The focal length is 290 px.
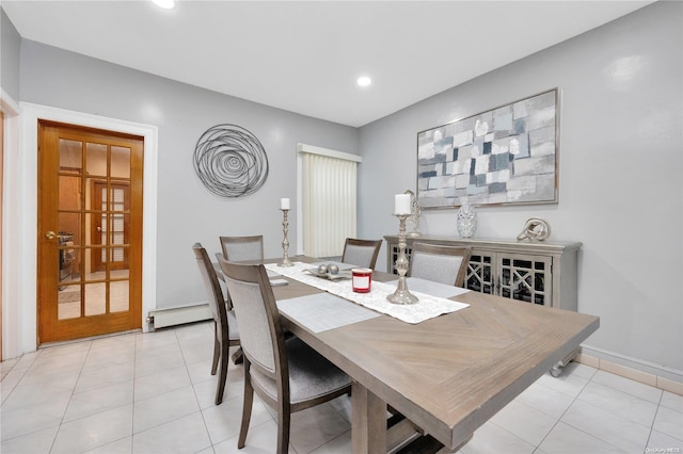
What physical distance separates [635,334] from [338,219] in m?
3.15

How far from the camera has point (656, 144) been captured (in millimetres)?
1917

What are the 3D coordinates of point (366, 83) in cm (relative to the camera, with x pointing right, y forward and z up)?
(26, 301, 151)

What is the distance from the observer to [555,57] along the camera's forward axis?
93.0 inches

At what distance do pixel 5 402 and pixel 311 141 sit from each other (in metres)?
3.55

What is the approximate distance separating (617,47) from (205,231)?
154 inches

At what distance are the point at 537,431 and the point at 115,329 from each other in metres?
3.49

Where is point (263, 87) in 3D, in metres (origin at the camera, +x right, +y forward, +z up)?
(-0.85, 3.11, 1.51)

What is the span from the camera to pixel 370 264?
2492 mm

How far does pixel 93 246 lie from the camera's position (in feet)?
8.82

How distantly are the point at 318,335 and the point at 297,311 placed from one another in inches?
10.7

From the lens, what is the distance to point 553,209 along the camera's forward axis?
7.84 feet

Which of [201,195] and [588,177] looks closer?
[588,177]

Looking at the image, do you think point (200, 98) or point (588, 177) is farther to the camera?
point (200, 98)

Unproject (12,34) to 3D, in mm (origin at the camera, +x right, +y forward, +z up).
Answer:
(-2481, 2158, 1452)

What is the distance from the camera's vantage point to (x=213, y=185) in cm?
321

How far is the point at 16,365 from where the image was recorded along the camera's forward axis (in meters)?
2.18

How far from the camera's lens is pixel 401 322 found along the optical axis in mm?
1129

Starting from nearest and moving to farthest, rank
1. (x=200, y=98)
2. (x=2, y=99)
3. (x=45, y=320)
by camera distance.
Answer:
(x=2, y=99), (x=45, y=320), (x=200, y=98)

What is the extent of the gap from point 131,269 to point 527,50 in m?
4.16

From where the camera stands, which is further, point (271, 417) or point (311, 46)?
point (311, 46)

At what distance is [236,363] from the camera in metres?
2.27

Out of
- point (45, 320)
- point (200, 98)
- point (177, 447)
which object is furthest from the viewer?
point (200, 98)
